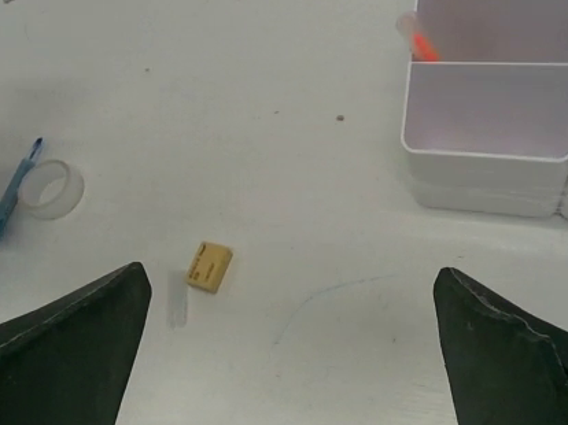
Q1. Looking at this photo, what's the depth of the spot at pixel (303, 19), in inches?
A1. Approximately 19.2 inches

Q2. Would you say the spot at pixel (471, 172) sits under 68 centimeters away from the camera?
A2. Yes

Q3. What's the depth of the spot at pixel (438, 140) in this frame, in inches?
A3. Approximately 13.9 inches

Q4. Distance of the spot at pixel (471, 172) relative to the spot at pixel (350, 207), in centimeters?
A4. Approximately 9.9 centimeters

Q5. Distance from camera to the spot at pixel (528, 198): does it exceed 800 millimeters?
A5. No

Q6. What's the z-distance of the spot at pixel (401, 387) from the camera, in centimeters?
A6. Approximately 31.6 centimeters

